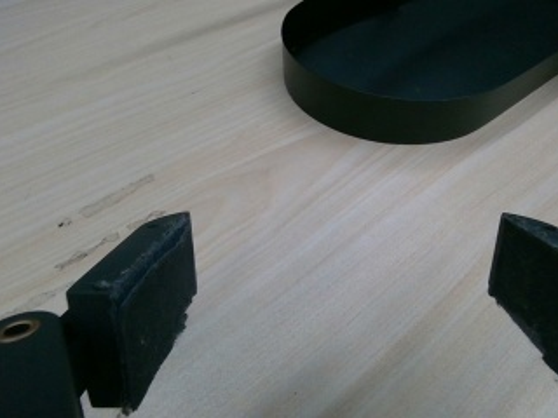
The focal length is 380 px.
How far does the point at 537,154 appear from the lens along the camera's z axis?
20.8 centimetres

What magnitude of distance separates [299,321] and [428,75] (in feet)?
0.640

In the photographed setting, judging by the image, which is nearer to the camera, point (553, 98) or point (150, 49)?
point (553, 98)

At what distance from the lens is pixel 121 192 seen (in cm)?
20.9

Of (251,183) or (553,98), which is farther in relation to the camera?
(553,98)

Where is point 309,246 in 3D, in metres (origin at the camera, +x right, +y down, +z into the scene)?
(0.015, 0.018, 0.181)

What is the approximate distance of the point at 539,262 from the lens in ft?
0.252

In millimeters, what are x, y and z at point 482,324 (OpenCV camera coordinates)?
(85, 49, 151)

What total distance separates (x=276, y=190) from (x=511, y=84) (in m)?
0.152

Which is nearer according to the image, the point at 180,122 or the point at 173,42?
the point at 180,122

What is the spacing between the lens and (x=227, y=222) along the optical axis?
193 millimetres

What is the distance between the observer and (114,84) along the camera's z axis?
0.888 feet

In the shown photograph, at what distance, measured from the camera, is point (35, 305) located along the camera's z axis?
172 mm

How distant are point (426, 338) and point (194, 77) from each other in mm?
224

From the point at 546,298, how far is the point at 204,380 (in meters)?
0.121

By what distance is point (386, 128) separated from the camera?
0.698 feet

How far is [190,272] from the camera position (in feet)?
0.301
